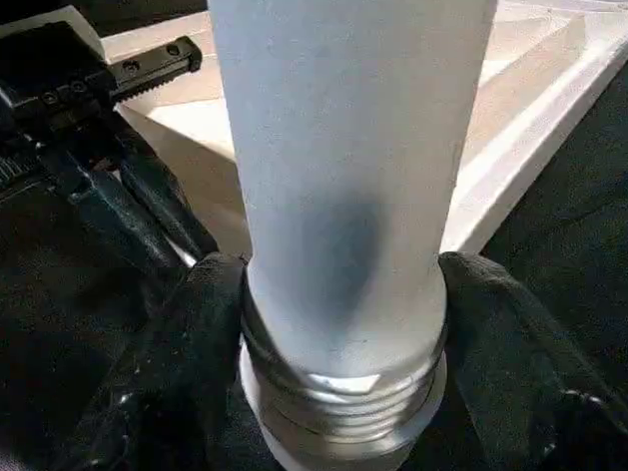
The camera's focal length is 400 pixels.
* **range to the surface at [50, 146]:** 5.7in
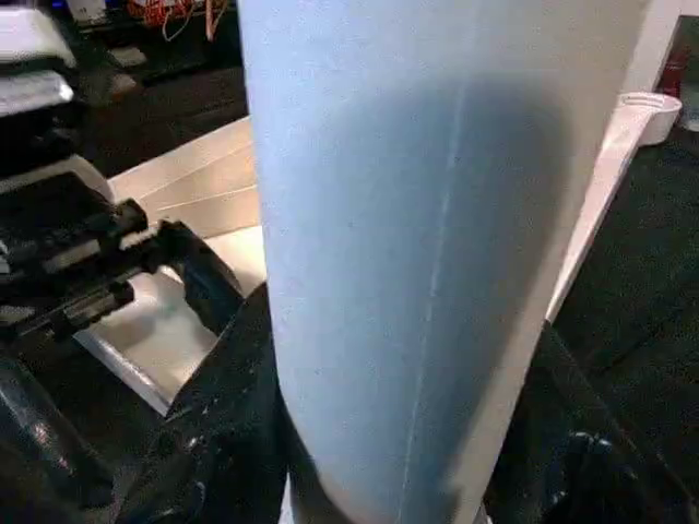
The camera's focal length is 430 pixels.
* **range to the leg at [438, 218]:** 1.9in
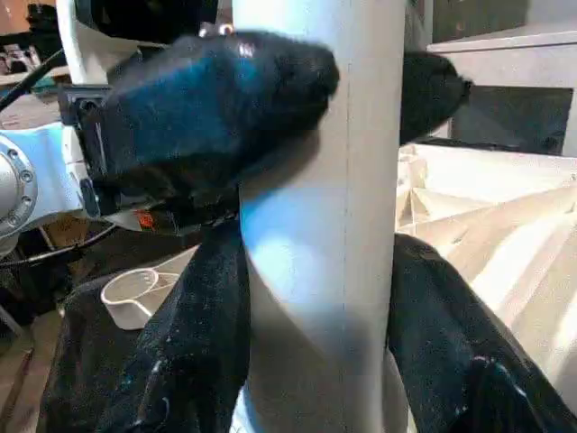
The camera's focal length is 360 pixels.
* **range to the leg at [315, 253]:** 3.1in
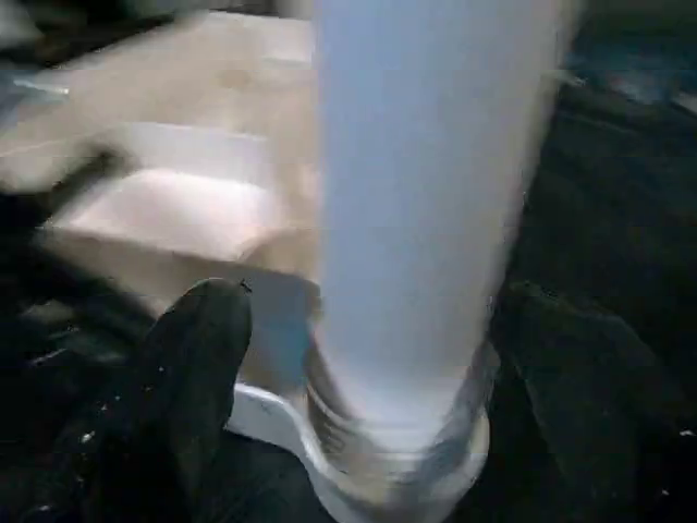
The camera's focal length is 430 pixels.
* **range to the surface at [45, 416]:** 6.2in
